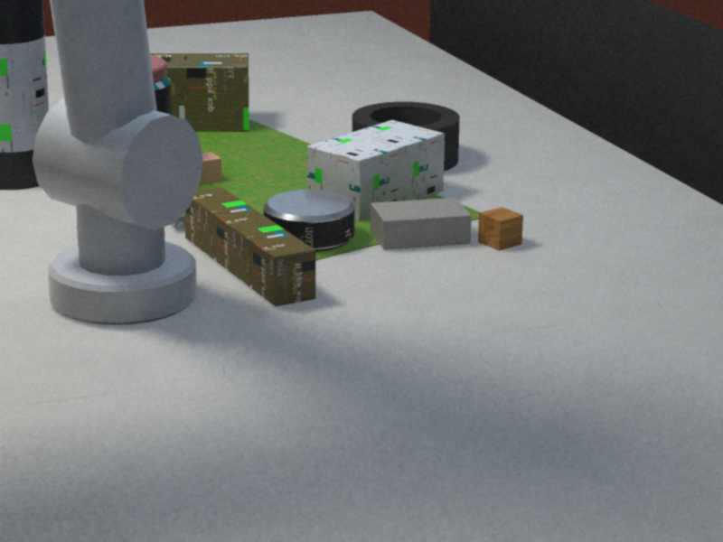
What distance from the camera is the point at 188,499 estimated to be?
1205 millimetres

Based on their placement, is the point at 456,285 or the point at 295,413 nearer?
the point at 295,413

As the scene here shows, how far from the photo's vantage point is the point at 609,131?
2187 mm

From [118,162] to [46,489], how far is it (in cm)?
31.8

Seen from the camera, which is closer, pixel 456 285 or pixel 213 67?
pixel 456 285

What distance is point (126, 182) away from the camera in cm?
143.7

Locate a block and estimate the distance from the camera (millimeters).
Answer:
(420, 223), 1656 millimeters

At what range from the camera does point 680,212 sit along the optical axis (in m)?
1.768

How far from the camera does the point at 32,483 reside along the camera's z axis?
1225mm

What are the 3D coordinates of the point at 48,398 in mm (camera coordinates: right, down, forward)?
(-235, 96, 1352)

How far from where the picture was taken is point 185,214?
1.670 m

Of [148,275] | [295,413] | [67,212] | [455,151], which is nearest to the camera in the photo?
[295,413]

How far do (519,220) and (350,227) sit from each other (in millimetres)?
157

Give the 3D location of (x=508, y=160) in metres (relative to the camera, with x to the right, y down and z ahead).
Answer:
(0.157, -0.118, 1.924)

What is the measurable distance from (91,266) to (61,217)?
25.1cm

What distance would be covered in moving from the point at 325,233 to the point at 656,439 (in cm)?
45.1

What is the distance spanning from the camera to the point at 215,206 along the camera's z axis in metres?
1.629

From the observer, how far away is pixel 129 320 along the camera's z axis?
4.864 ft
